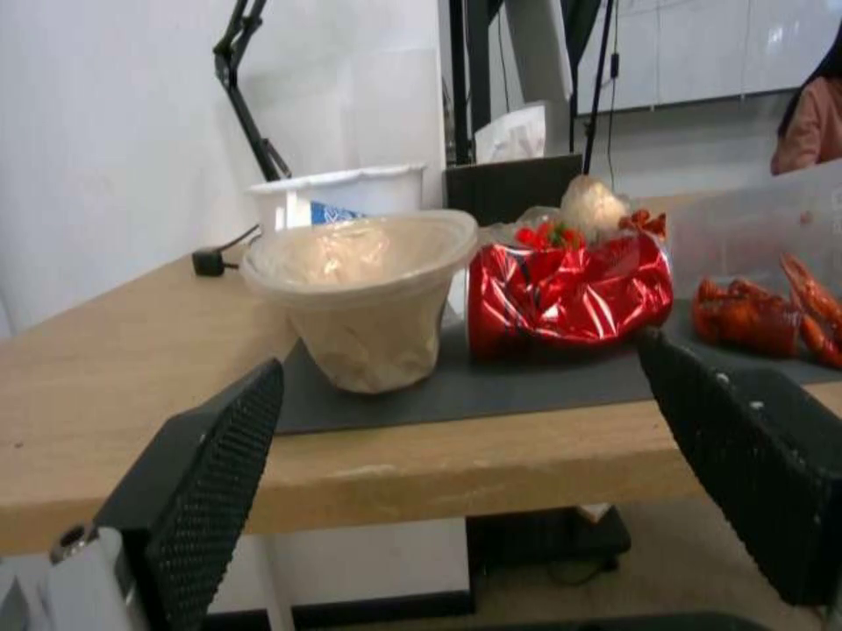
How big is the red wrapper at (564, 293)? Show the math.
Actual size ~ 12.3 cm
Endpoints: (467, 303), (671, 284)
Size in pixels = sqrt((671 - 467)**2 + (303 - 284)**2) = 205 px
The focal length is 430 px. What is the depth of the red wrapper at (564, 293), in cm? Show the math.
Distance from the camera = focal length * actual size / size in pixels = 430 * 12.3 / 205 = 25.8 cm
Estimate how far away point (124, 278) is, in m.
0.85
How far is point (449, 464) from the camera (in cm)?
19.6
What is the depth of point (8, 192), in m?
0.80
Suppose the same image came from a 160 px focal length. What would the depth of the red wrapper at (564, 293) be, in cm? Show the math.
Distance from the camera = focal length * actual size / size in pixels = 160 * 12.3 / 205 = 9.6 cm
